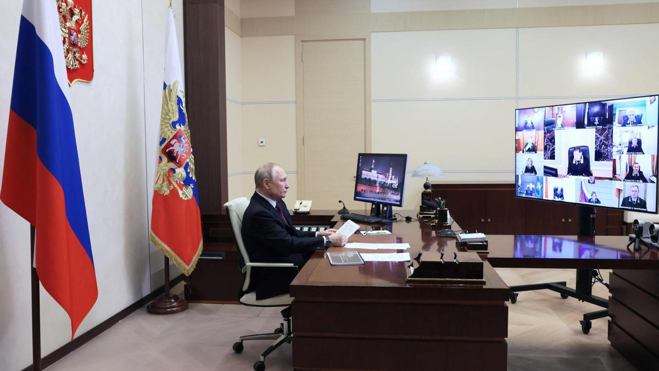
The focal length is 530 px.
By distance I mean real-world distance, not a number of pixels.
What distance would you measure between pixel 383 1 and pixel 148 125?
11.2 ft

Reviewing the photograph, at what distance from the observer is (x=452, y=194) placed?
5.96 metres

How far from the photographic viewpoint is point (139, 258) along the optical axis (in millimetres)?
4340

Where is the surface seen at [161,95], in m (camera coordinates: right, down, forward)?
(-1.52, -0.82, 4.77)

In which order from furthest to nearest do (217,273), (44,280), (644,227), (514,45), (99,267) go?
(514,45), (217,273), (99,267), (644,227), (44,280)

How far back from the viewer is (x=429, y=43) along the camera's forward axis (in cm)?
642

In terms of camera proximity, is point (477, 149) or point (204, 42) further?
point (477, 149)

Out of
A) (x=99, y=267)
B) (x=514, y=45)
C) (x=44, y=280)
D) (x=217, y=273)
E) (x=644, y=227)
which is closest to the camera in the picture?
(x=44, y=280)

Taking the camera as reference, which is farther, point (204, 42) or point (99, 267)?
point (204, 42)

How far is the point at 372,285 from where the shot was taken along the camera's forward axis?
87.4 inches

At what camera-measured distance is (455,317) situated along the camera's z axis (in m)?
2.17

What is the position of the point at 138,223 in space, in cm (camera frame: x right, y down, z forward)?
(-157, 32, 433)

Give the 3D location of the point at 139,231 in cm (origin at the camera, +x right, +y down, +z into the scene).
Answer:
(-157, 38, 434)

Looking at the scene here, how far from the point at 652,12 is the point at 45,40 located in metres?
6.42

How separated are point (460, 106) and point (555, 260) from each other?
156 inches

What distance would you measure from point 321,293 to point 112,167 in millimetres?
2370

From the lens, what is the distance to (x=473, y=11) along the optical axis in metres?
6.32

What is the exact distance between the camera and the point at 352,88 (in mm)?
6562

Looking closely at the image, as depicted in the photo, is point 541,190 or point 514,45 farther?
point 514,45

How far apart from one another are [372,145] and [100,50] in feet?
11.9

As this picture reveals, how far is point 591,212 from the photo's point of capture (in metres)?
3.58

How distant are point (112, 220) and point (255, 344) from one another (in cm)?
142

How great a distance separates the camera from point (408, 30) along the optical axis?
6.42 meters
